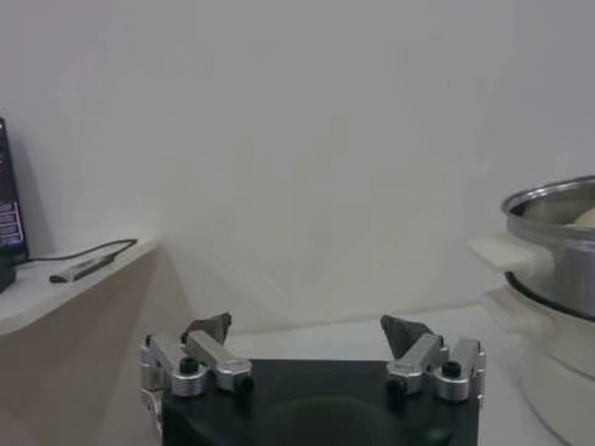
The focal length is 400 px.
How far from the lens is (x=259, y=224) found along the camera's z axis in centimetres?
69.6

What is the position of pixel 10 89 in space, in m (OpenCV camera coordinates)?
(-0.511, -0.238, 0.698)

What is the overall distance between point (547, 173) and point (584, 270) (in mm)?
383

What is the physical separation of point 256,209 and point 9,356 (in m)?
0.608

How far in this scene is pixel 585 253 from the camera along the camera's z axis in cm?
30.6

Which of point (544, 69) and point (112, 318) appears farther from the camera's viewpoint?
point (112, 318)

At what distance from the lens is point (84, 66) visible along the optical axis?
26.65 inches

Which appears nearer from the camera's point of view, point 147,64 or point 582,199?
point 582,199

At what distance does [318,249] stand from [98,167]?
0.417m

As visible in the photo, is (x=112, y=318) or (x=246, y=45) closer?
(x=246, y=45)

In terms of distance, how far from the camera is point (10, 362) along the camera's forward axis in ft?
2.634

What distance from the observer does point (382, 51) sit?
2.053ft

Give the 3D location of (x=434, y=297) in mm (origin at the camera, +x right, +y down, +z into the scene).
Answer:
(235, 128, 685)

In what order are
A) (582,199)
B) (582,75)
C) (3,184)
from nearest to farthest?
1. (582,199)
2. (582,75)
3. (3,184)

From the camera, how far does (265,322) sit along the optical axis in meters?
0.727

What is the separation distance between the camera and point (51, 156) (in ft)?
2.338

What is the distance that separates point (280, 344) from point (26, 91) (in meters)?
0.629

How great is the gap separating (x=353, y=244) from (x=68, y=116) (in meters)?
0.547

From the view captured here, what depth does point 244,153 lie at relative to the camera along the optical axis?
0.676 m

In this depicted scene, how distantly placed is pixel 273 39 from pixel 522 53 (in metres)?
0.385

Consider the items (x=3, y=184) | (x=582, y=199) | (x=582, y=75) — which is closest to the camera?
(x=582, y=199)

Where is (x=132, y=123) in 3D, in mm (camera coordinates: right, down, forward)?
(-286, -173, 686)

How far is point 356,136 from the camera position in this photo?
65.2 cm
